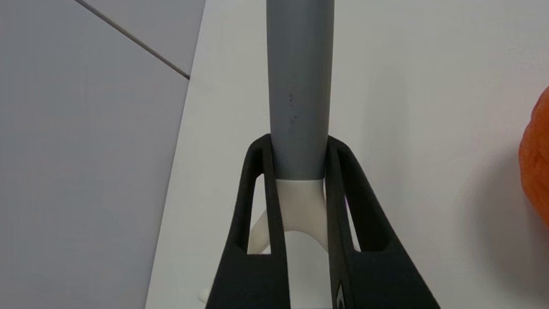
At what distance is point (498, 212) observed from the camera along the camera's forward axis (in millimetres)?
152

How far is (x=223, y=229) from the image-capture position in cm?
23.5

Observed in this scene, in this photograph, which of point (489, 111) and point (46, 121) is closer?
point (489, 111)

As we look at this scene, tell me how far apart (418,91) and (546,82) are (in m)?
0.06

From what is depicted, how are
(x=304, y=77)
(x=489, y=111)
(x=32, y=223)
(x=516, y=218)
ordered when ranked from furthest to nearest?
(x=32, y=223) > (x=489, y=111) > (x=516, y=218) > (x=304, y=77)

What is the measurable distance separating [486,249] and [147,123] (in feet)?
0.79

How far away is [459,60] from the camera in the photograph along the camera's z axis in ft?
0.61

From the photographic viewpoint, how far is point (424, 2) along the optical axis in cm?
21.0

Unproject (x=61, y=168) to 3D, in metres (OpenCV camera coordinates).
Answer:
(-0.135, 0.009, 0.212)

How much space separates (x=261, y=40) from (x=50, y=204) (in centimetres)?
19.3

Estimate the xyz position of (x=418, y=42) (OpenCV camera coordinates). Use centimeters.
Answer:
(8.7, -6.7, 20.3)

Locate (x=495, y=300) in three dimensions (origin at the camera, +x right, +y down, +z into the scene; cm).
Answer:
(9.6, 6.3, 14.2)

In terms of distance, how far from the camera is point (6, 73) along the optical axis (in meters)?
0.19

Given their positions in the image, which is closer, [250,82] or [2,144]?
[2,144]

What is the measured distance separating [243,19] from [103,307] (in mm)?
254

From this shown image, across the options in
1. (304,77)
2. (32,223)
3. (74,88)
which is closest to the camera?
(304,77)

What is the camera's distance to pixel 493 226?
0.15 metres

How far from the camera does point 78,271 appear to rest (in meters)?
0.21

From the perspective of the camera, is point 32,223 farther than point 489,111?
Yes

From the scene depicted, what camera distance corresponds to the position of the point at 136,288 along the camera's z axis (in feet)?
0.80

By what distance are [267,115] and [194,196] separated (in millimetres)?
85

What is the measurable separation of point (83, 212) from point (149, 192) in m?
0.05

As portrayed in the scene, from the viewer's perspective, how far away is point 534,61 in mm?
166
